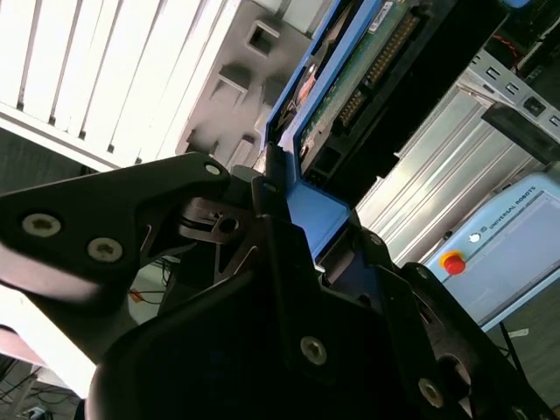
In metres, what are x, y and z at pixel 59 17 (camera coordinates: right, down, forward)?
(-0.250, -0.217, 0.390)

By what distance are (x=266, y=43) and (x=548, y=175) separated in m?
0.411

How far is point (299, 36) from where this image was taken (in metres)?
0.397

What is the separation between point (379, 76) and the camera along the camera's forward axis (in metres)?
0.114

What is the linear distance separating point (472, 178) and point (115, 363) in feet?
1.808

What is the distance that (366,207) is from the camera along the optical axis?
53.0 centimetres

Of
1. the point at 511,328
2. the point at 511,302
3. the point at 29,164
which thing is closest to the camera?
the point at 511,302

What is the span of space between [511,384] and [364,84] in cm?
9.8

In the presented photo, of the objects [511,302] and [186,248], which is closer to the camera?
[186,248]

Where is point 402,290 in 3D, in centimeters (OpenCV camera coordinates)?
(3.5, 2.3, 9.9)

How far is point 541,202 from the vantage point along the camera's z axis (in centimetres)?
48.8

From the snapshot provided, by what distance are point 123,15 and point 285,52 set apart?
0.618ft

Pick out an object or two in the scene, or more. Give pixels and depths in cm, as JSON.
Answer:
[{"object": "disk", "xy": [367, 61], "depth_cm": 11.7}]

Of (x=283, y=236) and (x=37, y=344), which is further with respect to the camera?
(x=283, y=236)

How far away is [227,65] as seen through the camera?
1.360 feet

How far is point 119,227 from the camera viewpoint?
0.075 meters

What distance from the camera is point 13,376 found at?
1.911m

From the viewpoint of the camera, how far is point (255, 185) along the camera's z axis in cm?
11.4
